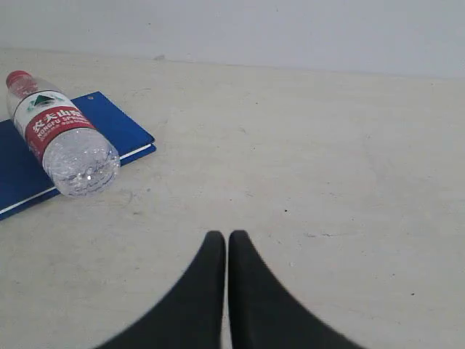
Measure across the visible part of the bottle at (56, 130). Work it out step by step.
Actual size ≈ 6.0 cm
Opposite edges: (33, 153), (78, 110)
Size in the image = √((78 - 33)² + (153 - 110)²) = 62 px
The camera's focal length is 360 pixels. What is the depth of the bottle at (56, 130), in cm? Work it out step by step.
Depth = focal length × actual size / size in the image = 360 × 6.0 / 62 = 34.8 cm
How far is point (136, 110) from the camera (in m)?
0.526
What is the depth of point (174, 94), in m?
0.568
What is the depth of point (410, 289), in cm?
29.3
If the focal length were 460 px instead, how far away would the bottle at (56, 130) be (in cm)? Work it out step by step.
Depth = focal length × actual size / size in the image = 460 × 6.0 / 62 = 44.5 cm
